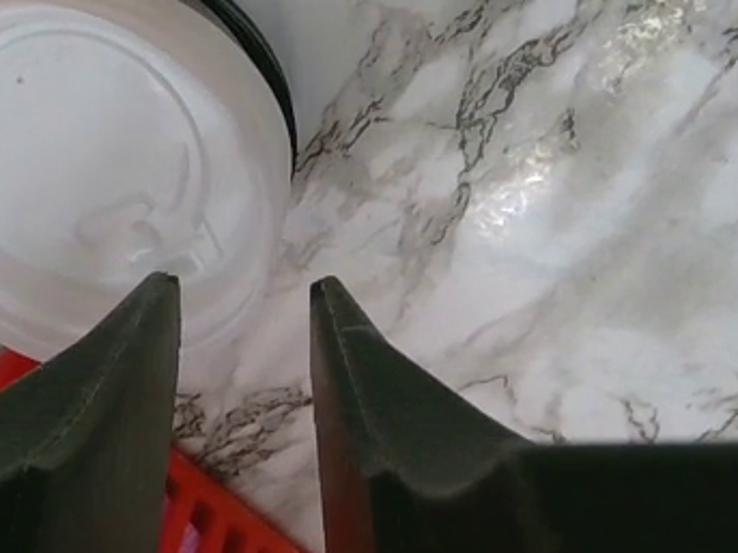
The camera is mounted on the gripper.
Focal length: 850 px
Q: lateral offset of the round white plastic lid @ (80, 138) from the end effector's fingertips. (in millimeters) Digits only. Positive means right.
-38
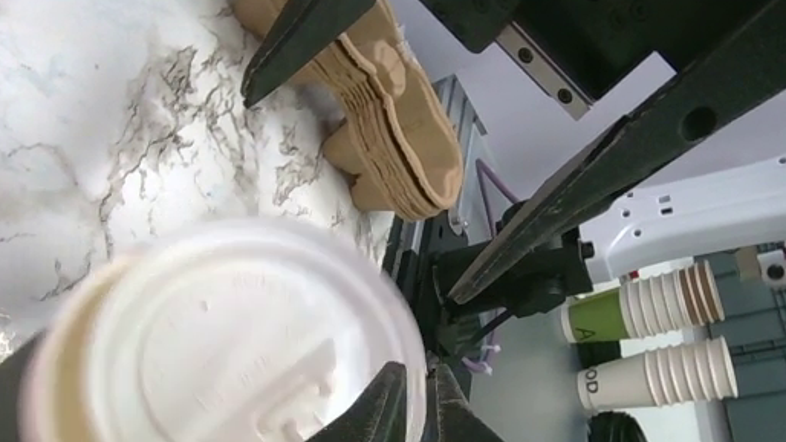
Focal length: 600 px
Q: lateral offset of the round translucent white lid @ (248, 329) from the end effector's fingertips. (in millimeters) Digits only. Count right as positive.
-49
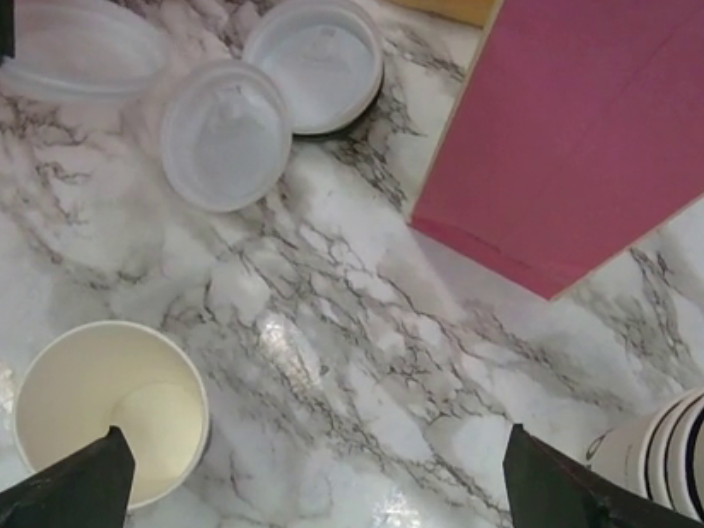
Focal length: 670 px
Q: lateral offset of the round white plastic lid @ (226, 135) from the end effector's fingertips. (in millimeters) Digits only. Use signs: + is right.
-66
